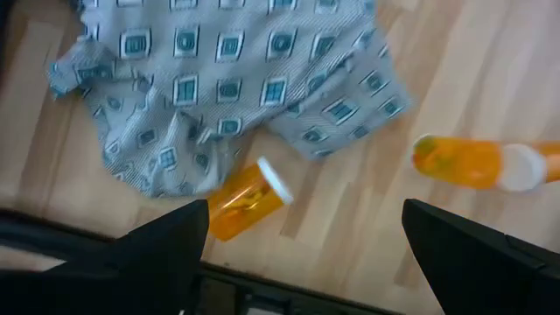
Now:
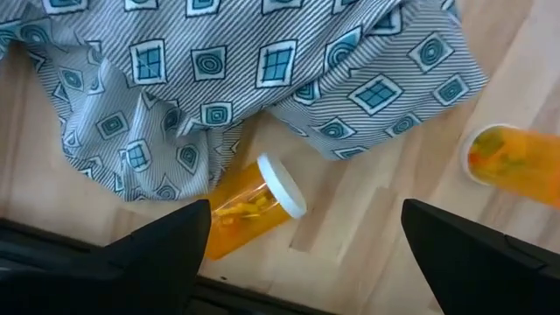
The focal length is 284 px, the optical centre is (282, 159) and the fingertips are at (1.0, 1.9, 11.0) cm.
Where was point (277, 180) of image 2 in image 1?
[273, 175]
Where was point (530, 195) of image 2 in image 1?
[462, 184]
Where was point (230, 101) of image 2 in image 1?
[240, 117]
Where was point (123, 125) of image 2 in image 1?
[155, 137]
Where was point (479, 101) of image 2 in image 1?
[417, 118]
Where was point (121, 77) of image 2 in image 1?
[161, 101]
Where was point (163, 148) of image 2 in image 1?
[184, 154]
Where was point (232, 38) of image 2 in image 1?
[245, 74]
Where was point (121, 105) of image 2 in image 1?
[157, 121]
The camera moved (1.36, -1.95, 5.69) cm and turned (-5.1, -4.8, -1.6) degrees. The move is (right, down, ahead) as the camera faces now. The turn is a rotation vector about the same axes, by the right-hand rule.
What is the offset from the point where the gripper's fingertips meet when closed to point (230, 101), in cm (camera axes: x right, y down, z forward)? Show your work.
Same point in image 1: (240, 117)
Lens distortion: small
Corrected for the turn = (240, 117) rotated by (5.1, 4.8, 1.6) degrees = (265, 90)
Parallax in x = 265 - 230 = 35 px
Pixels from centre = 265 - 282 = -17 px
Depth = (focal length * move right - pixels from centre * move ahead) / parallax = (284 * 1.36 - (-17) * 5.69) / 35 = (386.24 - (-96.73)) / 35 = 482.97 / 35 = 13.8 cm
Right of the camera = (x - centre x) * depth / focal length = (230 - 282) * 13.8 / 284 = -2.5 cm
Down from the camera = (y - centre y) * depth / focal length = (101 - 159) * 13.8 / 284 = -2.8 cm
Offset = (right, down, depth) - fingertips = (-2.5, -2.8, 13.8) - (1.0, 1.9, 11.0) = (-3.5, -4.7, 2.8) cm
Between the fingers? no
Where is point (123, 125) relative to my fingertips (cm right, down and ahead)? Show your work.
Same point in image 1: (155, 137)
Lens distortion: small
Corrected for the turn = (155, 137) rotated by (5.1, 4.8, 1.6) degrees = (182, 109)
Parallax in x = 182 - 123 = 59 px
Pixels from centre = 182 - 282 = -100 px
Depth = (focal length * move right - pixels from centre * move ahead) / parallax = (284 * 1.36 - (-100) * 5.69) / 59 = (386.24 - (-569)) / 59 = 955.24 / 59 = 16.2 cm
Right of the camera = (x - centre x) * depth / focal length = (123 - 282) * 16.2 / 284 = -9.1 cm
Down from the camera = (y - centre y) * depth / focal length = (125 - 159) * 16.2 / 284 = -1.9 cm
Offset = (right, down, depth) - fingertips = (-9.1, -1.9, 16.2) - (1.0, 1.9, 11.0) = (-10.1, -3.8, 5.2) cm
Between the fingers? no
